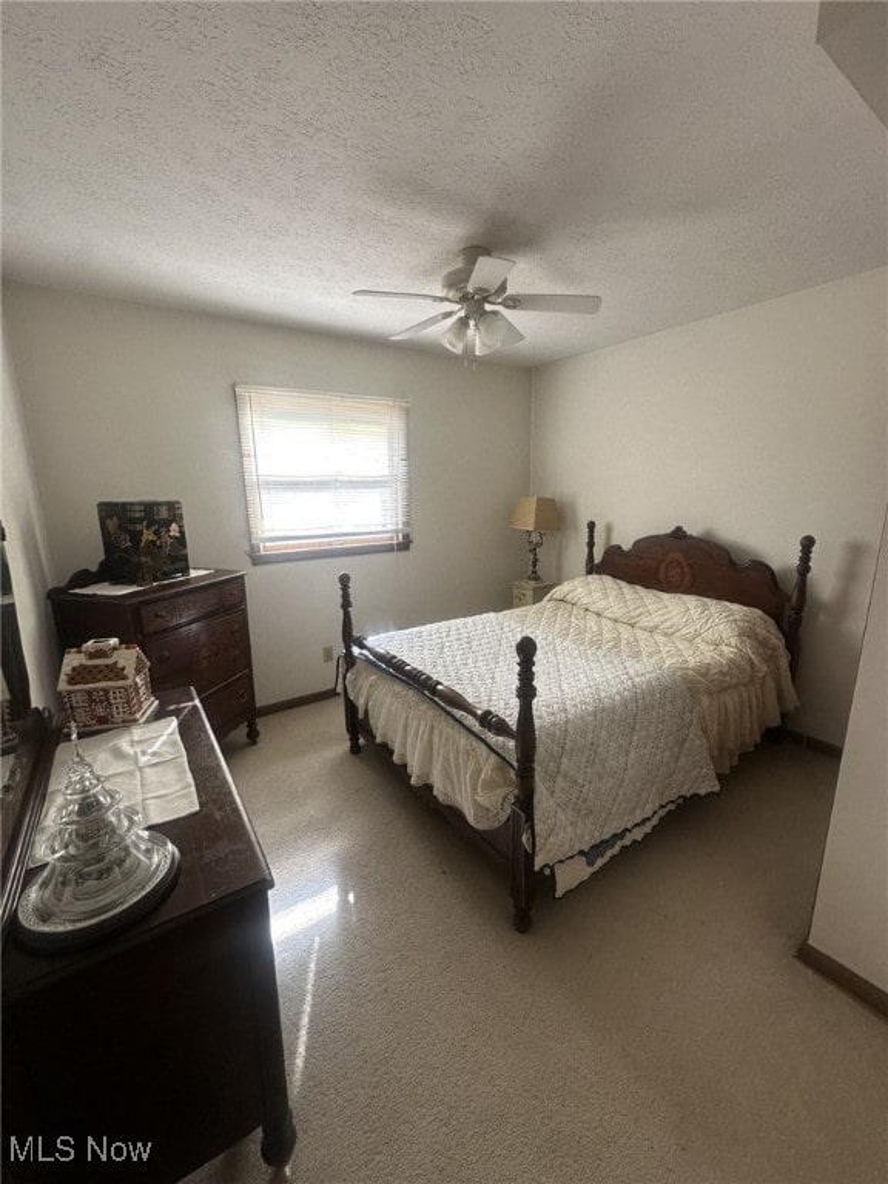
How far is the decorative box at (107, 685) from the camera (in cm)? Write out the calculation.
Opposite edges: (57, 686), (152, 686)
Physical size ≈ 29.3 cm
Size in the image = 152 - 57 = 95 px
Focal length ≈ 470 px
Depth = focal length × physical size / size in the image = 470 × 29.3 / 95 = 145.0 cm
